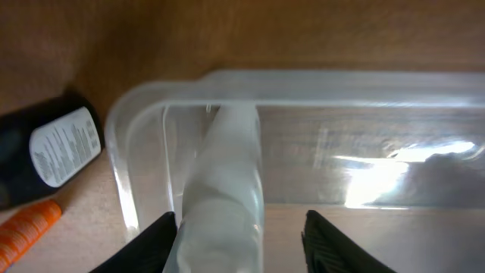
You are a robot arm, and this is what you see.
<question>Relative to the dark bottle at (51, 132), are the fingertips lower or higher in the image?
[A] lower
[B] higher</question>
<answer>A</answer>
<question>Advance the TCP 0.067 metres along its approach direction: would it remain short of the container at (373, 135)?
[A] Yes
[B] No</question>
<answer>A</answer>
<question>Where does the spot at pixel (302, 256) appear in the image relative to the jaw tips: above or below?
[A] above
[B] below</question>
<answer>B</answer>
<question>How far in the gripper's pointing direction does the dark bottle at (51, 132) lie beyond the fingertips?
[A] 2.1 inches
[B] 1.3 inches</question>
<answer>A</answer>
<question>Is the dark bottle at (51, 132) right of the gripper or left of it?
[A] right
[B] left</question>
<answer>B</answer>
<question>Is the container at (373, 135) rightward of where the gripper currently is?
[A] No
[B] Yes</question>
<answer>B</answer>
